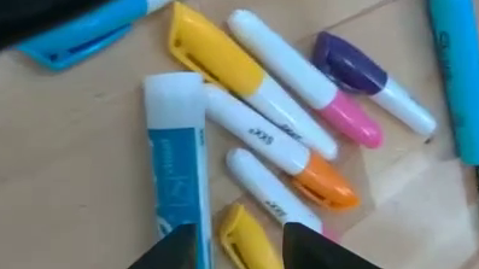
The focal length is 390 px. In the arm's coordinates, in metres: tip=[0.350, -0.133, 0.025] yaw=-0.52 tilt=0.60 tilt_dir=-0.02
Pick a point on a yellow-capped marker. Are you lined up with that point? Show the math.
Yellow-capped marker: pixel (251, 247)
Going straight down, the gripper lands at: (185, 222)
Gap right in the picture ≈ 0.023 m
Gap up in the picture ≈ -0.011 m
Picture right, in the arm's axes = (cos(yaw), sin(yaw)) = (cos(-0.52), sin(-0.52)) = (0.868, -0.497)
Picture up, in the arm's axes = (-sin(yaw), cos(yaw)) = (0.497, 0.868)
Move = gap right × picture right + gap up × picture up = 0.023 × (0.868, -0.497) + (-0.011) × (0.497, 0.868) = (0.014, -0.021) m
Goal = tip + move = (0.350, -0.133) + (0.014, -0.021) = (0.364, -0.154) m
Length of the move = √(0.014² + (-0.021)²) = 0.025 m
Lined up (within 0.02 m)? 0.025 ≥ 0.02, so no
